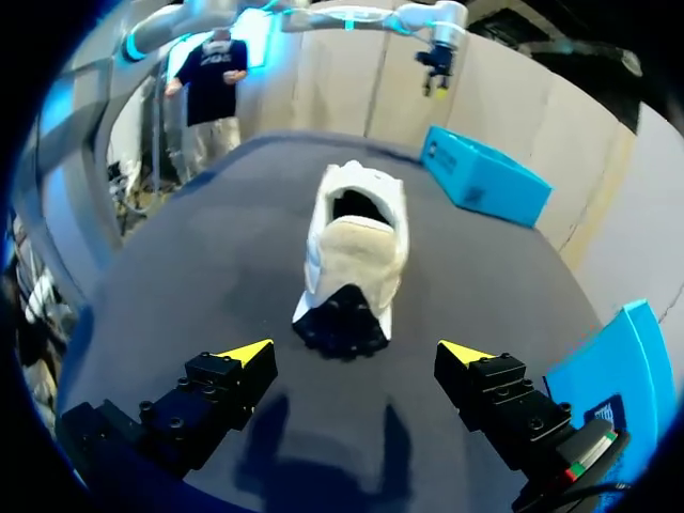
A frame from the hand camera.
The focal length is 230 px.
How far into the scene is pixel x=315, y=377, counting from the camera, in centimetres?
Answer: 17.4
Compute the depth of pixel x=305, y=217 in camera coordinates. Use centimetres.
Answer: 34.4
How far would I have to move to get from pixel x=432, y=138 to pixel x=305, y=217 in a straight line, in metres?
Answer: 0.543
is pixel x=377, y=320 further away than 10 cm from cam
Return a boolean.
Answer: True
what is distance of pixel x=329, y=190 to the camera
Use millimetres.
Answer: 202
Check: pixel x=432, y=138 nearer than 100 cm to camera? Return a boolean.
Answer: True
